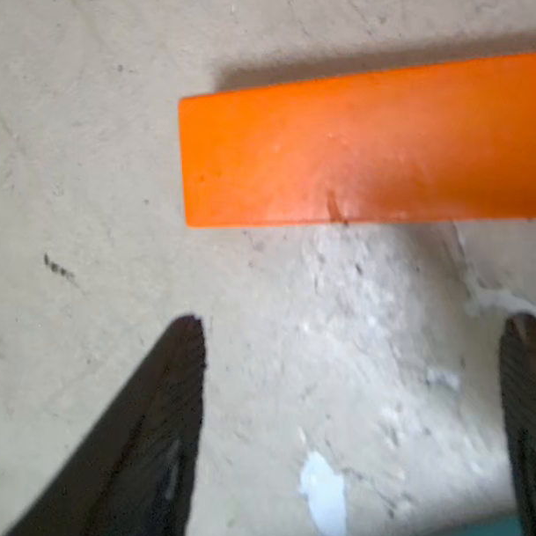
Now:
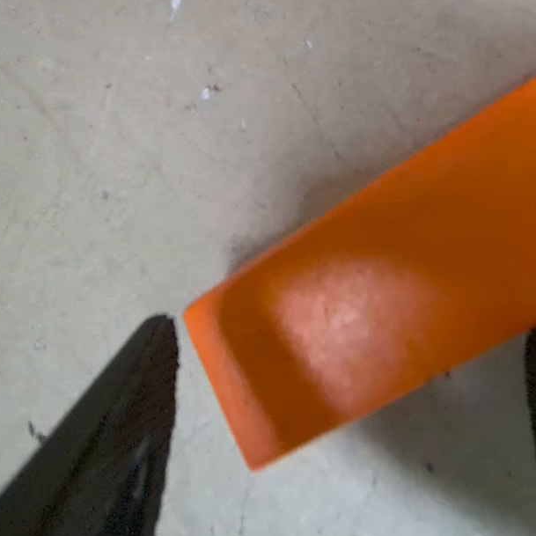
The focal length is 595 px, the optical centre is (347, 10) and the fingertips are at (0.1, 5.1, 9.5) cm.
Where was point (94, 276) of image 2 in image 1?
[107, 133]
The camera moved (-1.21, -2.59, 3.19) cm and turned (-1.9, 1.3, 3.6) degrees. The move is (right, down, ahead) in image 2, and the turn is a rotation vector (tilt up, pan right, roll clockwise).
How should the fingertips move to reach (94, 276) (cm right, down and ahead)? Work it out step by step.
In image 1: (107, 133)
Lens distortion: small
Corrected for the turn = (107, 133) rotated by (1.9, -1.3, -3.6) degrees = (100, 129)
Disparity in y = 129 - 276 = -147 px
Pixels from centre = 129 - 10 = 119 px
Depth = (focal length * move down - pixels from centre * move ahead) / disparity = (595 * (-2.59) - 119 * 3.19) / (-147) = (-1541.05 - 379.61) / (-147) = -1920.66 / (-147) = 13.1 cm
Right of the camera ≈ -5.6 cm
Down from the camera ≈ 5.5 cm
From the fingertips = (right, down, depth) - fingertips = (-5.6, 5.5, 13.1) - (0.1, 5.1, 9.5) = (-5.7, 0.4, 3.6) cm
Would the fingertips close on that exact spot? no
